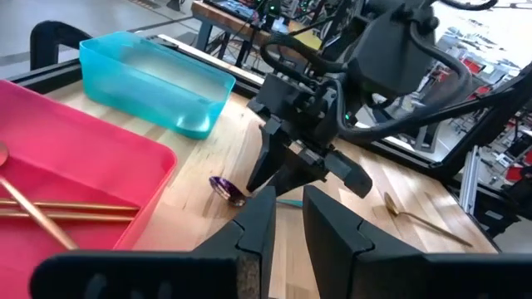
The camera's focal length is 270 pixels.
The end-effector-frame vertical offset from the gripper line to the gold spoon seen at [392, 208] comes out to 7.0 inches down.
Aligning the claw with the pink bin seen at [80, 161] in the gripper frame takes 7.0 inches to the left and 1.3 inches down.
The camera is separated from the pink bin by 9.4 inches.
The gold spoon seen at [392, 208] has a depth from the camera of 17.0 inches.
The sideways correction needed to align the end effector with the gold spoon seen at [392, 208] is 7.5 inches to the right.
